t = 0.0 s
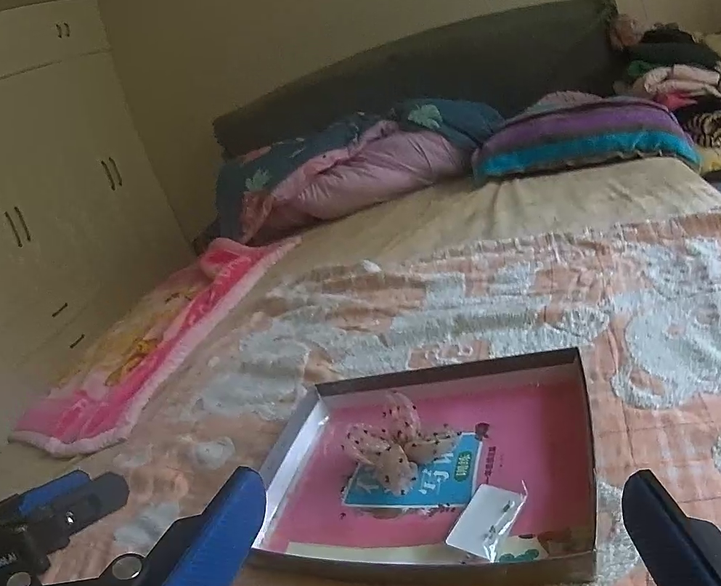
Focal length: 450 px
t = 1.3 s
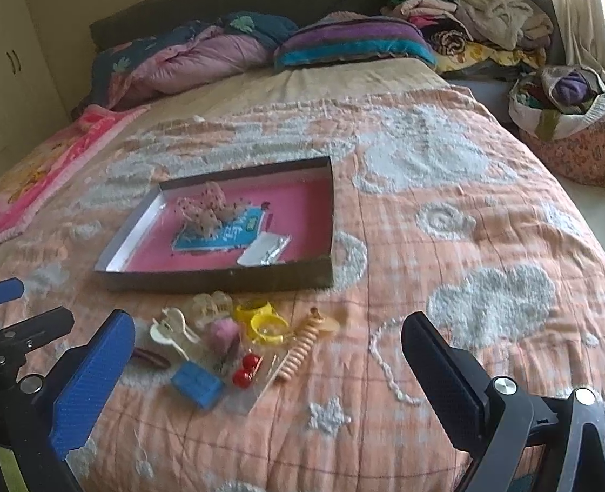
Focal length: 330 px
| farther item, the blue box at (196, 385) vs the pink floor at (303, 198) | The pink floor. |
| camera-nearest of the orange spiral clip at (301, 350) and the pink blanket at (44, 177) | The orange spiral clip. |
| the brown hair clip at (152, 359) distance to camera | 294 mm. |
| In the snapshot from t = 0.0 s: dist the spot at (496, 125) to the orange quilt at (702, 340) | 1162 mm. |
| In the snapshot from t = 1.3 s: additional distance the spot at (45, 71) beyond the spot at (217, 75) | 703 mm. |
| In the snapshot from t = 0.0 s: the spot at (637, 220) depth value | 681 mm. |
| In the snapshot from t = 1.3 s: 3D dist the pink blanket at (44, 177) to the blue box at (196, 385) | 915 mm. |
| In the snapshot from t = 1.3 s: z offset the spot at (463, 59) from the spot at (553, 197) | 931 mm. |
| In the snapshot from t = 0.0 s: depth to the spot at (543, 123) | 1113 mm. |
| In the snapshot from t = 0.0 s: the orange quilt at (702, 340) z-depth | 363 mm. |
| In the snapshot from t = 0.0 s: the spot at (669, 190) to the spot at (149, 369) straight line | 1156 mm. |
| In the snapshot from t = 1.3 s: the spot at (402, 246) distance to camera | 367 mm. |
